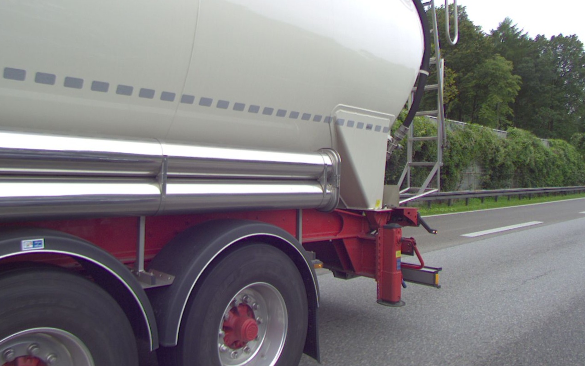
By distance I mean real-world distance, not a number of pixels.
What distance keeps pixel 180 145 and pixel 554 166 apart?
135ft

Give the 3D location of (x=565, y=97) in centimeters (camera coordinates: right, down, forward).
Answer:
(4223, -1300, 7620)

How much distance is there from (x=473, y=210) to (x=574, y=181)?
2752 centimetres

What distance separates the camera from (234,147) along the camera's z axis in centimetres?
288

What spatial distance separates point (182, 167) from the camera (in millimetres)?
2399

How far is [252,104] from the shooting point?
273 centimetres

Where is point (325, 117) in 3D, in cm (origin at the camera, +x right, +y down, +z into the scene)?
(23, -47, 337)

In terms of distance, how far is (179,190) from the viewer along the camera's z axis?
2315mm

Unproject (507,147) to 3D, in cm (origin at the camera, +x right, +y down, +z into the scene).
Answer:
(1295, -207, 2937)

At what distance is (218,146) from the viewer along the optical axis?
276cm

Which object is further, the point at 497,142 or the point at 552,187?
the point at 552,187

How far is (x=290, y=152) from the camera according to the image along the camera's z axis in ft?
11.2

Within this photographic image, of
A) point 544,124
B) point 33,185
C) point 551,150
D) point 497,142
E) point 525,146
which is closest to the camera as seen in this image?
point 33,185

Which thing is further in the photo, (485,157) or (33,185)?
(485,157)

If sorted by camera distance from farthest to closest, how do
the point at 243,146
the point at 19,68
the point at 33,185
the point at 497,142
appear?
1. the point at 497,142
2. the point at 33,185
3. the point at 243,146
4. the point at 19,68

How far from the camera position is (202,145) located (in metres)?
2.69

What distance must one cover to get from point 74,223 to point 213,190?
6.02 feet

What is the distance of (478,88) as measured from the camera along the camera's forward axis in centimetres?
5423

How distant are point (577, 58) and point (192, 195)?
85219 millimetres

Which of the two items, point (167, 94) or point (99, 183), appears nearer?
point (167, 94)

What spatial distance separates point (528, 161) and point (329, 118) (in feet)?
106

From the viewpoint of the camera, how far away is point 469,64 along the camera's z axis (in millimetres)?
55831

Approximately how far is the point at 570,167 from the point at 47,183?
145 feet
